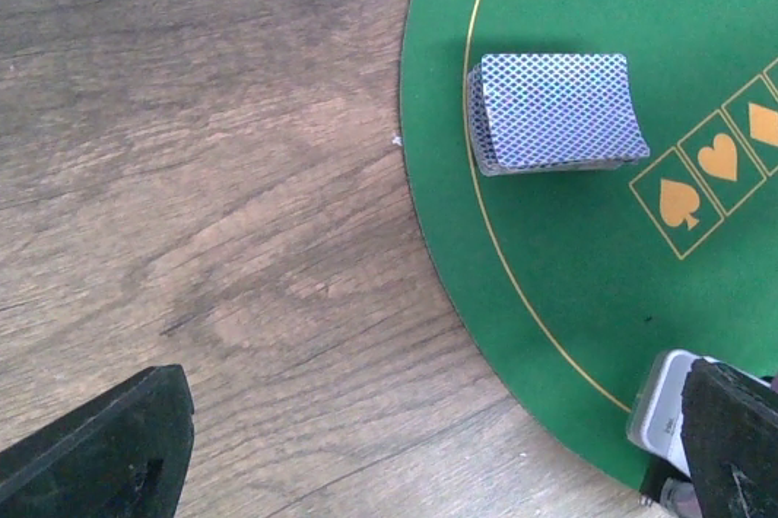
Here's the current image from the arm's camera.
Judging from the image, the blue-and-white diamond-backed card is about 4 inches long.
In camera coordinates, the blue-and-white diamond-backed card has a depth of 12 inches.
